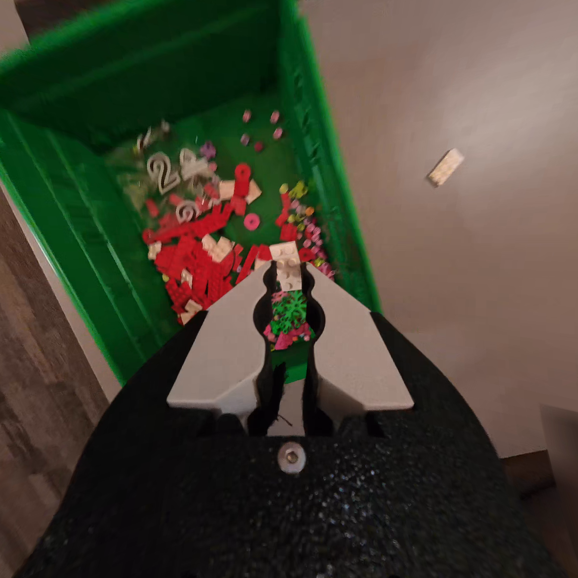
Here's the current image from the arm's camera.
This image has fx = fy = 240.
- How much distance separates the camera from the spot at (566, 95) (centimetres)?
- The spot at (566, 95) lies at roughly 23.6 centimetres from the camera.
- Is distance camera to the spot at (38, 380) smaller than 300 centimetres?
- Yes.
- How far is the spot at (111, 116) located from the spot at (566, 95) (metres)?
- The spot at (566, 95) lies at a distance from the spot at (111, 116) of about 0.421 metres.
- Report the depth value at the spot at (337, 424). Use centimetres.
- Along the camera's viewing axis, the spot at (337, 424) is 7.4 centimetres out.
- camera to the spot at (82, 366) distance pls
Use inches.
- The spot at (82, 366) appears at a camera distance of 46.6 inches.
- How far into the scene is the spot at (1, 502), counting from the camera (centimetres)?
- The estimated depth of the spot at (1, 502) from the camera is 138.1 centimetres.
